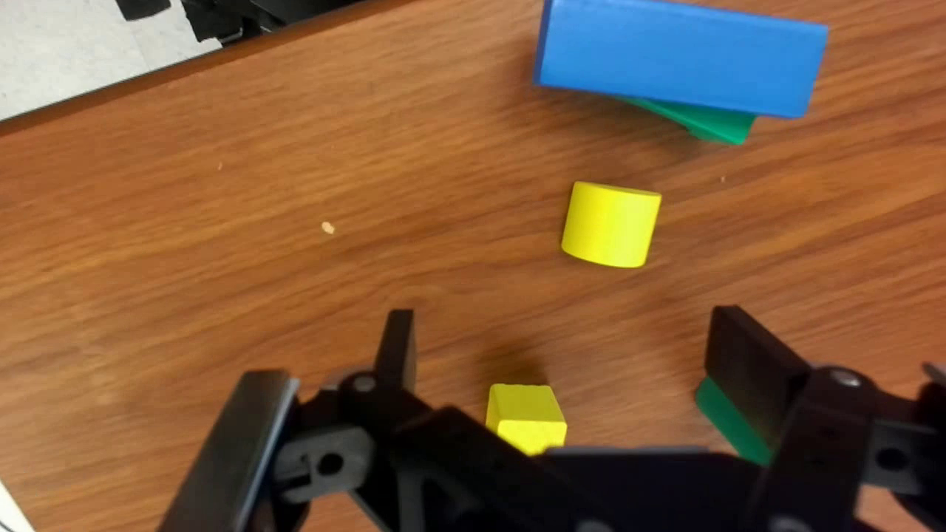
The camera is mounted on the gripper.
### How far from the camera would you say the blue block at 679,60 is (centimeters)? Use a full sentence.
Relative to the camera, the blue block at 679,60 sits at a depth of 16.1 cm.

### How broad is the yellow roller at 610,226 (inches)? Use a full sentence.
The yellow roller at 610,226 is roughly 1.4 in across.

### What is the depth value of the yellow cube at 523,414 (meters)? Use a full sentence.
The camera sees the yellow cube at 523,414 at a depth of 0.217 m.

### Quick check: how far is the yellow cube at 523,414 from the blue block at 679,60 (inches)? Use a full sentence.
The Euclidean distance from the yellow cube at 523,414 to the blue block at 679,60 measures 5.5 in.

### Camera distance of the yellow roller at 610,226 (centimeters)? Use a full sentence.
The camera is separated from the yellow roller at 610,226 by 20.8 cm.

